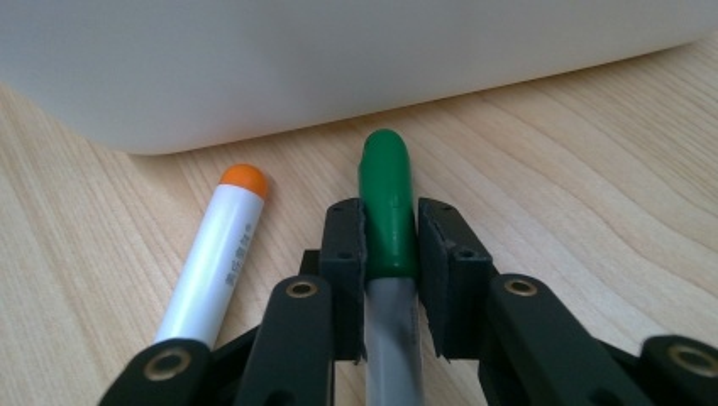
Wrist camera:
If a horizontal line swept down the image from its top edge, which would it touch first, the orange-capped marker at <193, 318> or the green-capped marker at <385, 168>? -> the green-capped marker
If someone who confuses left with right were asked to point at the object on the right here, which would they point at, the green-capped marker at <385, 168> or the orange-capped marker at <193, 318>? -> the orange-capped marker
Would a person facing the camera need to reach to their right to get the orange-capped marker at <193, 318>? -> yes
Suppose the image is mirrored top-to-bottom; is the orange-capped marker at <193, 318> then positioned higher in it than the green-capped marker at <385, 168>? -> yes
